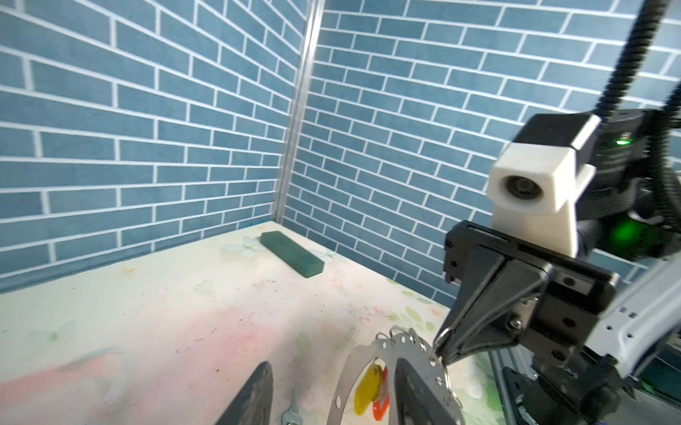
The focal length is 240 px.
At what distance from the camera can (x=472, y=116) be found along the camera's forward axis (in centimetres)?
58.8

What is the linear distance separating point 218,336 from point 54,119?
0.371 meters

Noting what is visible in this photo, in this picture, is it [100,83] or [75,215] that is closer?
[100,83]

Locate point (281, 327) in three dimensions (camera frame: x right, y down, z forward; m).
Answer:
(-0.088, 0.157, 0.425)

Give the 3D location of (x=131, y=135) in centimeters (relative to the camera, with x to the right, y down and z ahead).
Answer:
(-35.1, -16.1, 42.1)

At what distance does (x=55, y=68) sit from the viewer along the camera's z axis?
322 mm

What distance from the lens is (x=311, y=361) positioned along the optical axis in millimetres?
380

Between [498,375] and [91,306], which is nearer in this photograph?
[91,306]

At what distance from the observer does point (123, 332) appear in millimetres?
336

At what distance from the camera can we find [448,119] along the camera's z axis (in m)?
0.611

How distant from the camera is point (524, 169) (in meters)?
0.117

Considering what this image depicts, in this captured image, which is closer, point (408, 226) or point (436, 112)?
point (436, 112)

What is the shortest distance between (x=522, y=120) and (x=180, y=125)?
0.751 meters

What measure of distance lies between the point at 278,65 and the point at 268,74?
4.7cm

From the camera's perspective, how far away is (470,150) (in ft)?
1.986

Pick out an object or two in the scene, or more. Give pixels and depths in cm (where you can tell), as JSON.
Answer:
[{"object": "red tag", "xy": [381, 403]}, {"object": "keyring", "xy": [394, 346]}, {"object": "dark green block", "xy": [291, 251], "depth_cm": 62.2}, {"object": "yellow tag", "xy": [364, 386]}]

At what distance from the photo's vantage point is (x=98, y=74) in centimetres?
35.8

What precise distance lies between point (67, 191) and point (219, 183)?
11.06 inches
